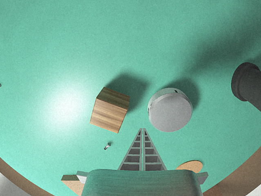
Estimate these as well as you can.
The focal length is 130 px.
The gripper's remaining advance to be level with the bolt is 7.0 centimeters.
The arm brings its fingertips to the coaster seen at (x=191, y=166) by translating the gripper 14.9 centimeters right, 21.3 centimeters down and 7.8 centimeters forward.
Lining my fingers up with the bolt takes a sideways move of 8.3 centimeters left.
